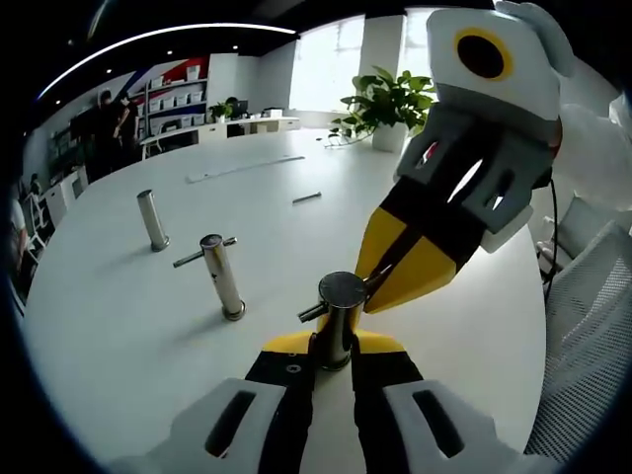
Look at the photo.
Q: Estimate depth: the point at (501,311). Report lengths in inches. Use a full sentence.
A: The point at (501,311) is at a depth of 5.9 inches.
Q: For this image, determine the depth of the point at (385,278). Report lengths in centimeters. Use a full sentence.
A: The point at (385,278) appears at a camera distance of 9.5 centimeters.
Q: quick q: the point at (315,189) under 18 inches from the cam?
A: Yes
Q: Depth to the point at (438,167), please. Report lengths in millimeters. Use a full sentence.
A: In this image, the depth of the point at (438,167) is roughly 93 millimeters.
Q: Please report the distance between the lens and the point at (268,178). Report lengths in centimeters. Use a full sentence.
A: From the lens, the point at (268,178) is about 36.3 centimeters away.
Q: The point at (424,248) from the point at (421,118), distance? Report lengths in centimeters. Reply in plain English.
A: Straight-line distance, the point at (424,248) to the point at (421,118): 80.1 centimeters.
